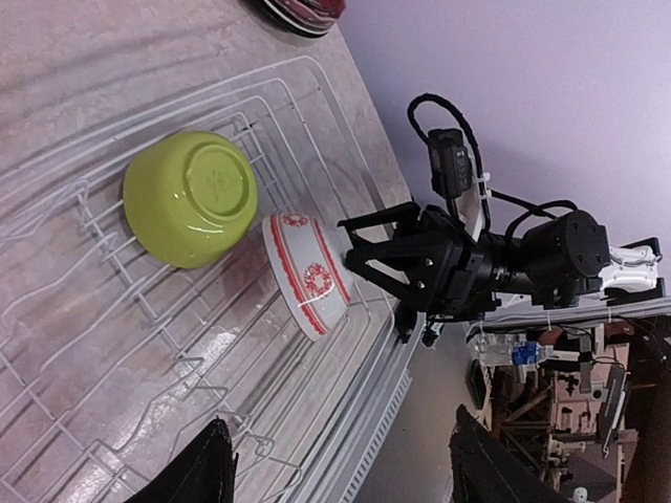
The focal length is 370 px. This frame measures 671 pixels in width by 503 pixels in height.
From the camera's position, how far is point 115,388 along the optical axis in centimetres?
23.3

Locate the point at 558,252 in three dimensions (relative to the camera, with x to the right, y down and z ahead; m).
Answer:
(0.183, 0.000, 0.268)

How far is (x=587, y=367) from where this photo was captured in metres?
0.759

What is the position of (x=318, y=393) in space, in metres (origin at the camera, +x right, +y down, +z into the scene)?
(-0.021, 0.166, 0.415)

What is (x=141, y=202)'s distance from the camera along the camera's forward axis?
233 millimetres

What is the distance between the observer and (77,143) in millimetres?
231

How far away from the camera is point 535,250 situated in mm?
293

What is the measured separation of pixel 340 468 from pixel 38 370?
37.1 cm

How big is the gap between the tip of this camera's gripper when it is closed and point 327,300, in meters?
0.181

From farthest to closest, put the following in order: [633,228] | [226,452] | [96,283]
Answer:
[633,228] → [96,283] → [226,452]

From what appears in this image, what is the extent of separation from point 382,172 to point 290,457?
0.465 metres

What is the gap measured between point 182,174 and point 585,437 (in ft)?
12.866

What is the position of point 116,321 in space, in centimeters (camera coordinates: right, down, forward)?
(-16.7, 5.2, 24.5)

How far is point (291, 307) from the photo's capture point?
0.265 meters

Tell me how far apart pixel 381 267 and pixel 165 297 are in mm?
335

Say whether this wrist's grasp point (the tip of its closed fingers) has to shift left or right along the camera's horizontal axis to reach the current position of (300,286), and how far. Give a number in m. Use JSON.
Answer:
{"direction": "left", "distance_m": 0.027}

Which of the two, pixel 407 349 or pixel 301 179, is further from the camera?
pixel 407 349

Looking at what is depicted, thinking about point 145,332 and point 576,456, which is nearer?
point 145,332

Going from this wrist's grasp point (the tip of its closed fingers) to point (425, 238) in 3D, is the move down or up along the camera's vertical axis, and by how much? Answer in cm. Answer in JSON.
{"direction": "up", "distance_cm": 6.1}

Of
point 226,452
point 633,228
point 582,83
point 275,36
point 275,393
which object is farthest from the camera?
point 633,228

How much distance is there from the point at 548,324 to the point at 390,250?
71.0cm

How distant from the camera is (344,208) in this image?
516mm

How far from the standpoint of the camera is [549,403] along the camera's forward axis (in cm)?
313.9

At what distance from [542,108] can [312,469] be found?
2.248ft

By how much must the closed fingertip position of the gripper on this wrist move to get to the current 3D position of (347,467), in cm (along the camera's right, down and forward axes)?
(1.4, 23.5, 34.0)

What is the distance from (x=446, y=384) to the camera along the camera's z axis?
0.726 m

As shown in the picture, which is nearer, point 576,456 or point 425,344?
point 425,344
